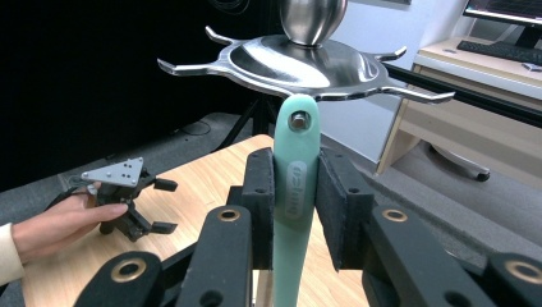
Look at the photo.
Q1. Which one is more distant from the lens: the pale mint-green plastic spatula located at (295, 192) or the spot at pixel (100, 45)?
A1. the spot at pixel (100, 45)

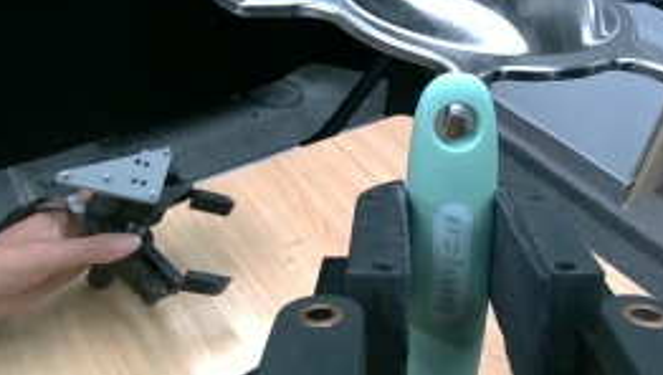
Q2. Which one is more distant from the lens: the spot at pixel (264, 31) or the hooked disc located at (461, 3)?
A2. the spot at pixel (264, 31)

